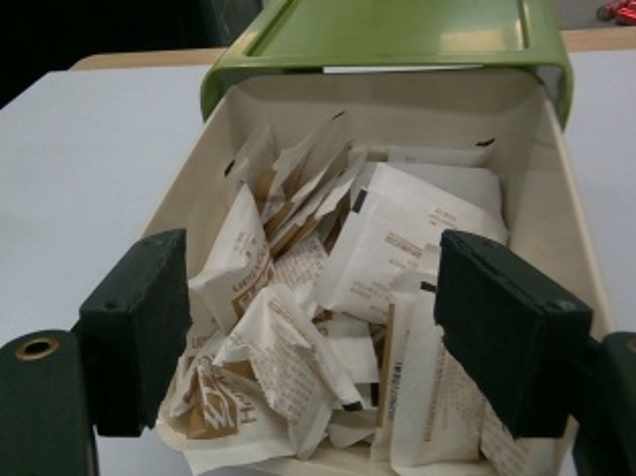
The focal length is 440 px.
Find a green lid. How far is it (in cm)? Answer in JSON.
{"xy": [321, 27], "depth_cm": 21.7}
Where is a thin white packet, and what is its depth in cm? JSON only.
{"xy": [225, 286], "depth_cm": 18.4}
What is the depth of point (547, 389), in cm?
7.0
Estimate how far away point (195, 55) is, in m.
0.587
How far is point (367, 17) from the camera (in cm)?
21.7
